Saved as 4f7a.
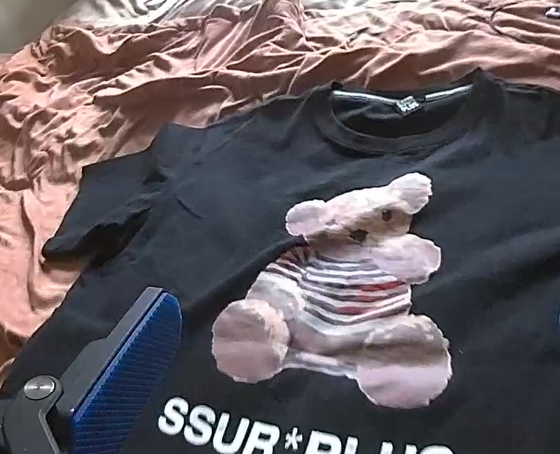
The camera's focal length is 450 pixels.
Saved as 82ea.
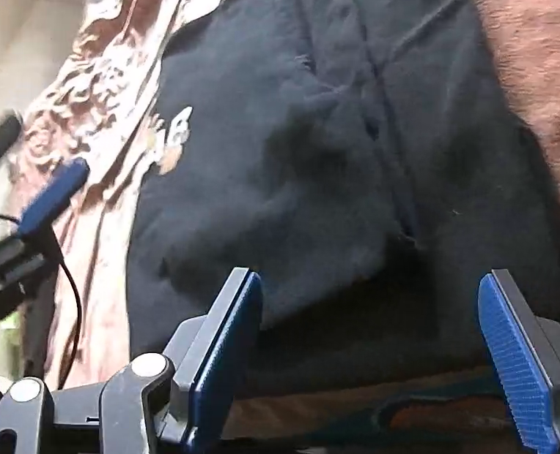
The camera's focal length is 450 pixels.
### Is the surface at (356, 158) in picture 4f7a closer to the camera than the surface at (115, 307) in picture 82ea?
yes

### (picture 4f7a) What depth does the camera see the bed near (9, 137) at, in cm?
~67.4 centimetres

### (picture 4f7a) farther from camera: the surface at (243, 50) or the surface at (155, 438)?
the surface at (243, 50)

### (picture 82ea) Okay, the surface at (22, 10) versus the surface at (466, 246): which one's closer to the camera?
the surface at (466, 246)

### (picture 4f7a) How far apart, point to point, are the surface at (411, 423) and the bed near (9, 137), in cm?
~72.5 centimetres

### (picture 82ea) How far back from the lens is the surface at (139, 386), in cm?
~8.1 centimetres

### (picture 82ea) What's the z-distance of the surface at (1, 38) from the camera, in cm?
~150.8 centimetres

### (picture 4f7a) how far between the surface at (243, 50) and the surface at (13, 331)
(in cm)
~50.0 centimetres

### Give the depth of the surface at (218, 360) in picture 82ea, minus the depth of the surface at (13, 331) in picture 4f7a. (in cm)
-25.5 centimetres

